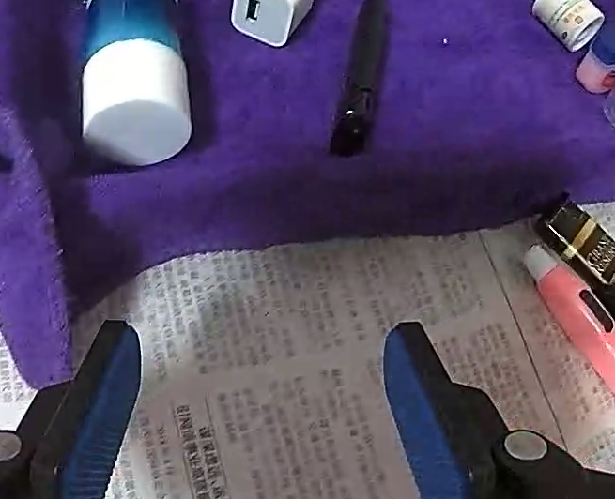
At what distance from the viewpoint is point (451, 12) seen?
0.885 ft

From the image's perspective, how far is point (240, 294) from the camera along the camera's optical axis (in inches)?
7.21

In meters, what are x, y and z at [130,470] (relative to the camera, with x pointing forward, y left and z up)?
(0.150, 0.049, -0.064)

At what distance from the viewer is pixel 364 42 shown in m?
0.216

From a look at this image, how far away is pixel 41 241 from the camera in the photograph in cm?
12.8

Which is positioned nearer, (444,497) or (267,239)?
(444,497)

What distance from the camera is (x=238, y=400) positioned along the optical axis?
167 mm

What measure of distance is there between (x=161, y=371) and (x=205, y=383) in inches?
0.52

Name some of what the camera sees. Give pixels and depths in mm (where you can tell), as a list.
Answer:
- blue lid [608,53]: 240 mm
- purple towel [460,138]
- blue-and-white bottle [133,63]: 168 mm
- black bar [359,72]: 206 mm
- white vial [568,11]: 261 mm

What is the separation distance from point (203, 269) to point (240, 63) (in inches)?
3.57

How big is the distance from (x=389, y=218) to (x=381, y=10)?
0.317ft

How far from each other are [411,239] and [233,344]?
7.5 cm

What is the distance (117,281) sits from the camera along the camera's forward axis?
0.172m

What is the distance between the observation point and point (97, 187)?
0.147m

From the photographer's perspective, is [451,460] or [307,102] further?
[307,102]

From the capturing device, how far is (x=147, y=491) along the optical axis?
148mm

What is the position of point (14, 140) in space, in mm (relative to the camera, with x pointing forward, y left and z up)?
(129, 73, 26)

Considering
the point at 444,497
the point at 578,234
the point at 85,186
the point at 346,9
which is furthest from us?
the point at 346,9
